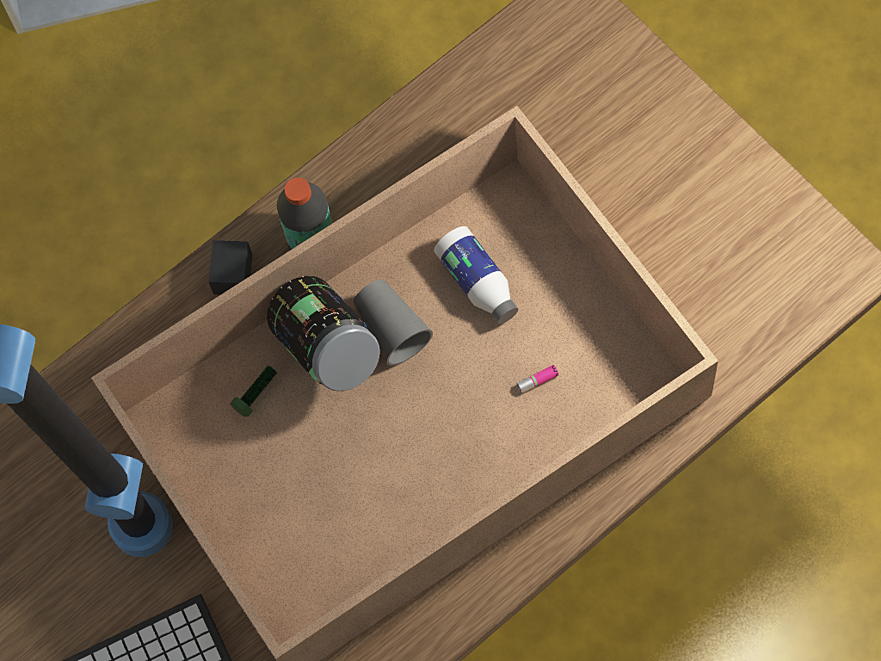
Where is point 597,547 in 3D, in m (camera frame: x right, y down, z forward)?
(0.252, 0.349, 3.383)

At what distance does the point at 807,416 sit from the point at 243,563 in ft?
4.24

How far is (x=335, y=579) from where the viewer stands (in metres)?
2.45

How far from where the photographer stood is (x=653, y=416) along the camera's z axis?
2.42m

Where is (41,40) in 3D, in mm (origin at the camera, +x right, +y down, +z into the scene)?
(-716, -522, 3779)

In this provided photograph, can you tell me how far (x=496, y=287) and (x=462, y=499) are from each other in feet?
0.85

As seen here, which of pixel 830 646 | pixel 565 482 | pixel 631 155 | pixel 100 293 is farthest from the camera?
pixel 100 293

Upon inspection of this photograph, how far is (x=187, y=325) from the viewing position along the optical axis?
2.45 meters

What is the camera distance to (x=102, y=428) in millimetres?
2536

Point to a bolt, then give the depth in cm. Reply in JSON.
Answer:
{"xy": [253, 392], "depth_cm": 251.7}

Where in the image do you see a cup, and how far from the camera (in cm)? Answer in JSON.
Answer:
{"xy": [391, 322], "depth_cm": 249.2}

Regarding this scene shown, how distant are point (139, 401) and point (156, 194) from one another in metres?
1.17

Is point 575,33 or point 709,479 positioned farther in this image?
point 709,479

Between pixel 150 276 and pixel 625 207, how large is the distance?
4.057 feet

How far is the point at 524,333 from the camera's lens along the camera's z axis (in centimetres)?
254.4

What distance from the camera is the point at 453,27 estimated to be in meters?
3.74

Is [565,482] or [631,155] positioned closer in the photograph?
[565,482]

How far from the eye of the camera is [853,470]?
11.168 ft

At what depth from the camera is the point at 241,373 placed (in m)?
2.55
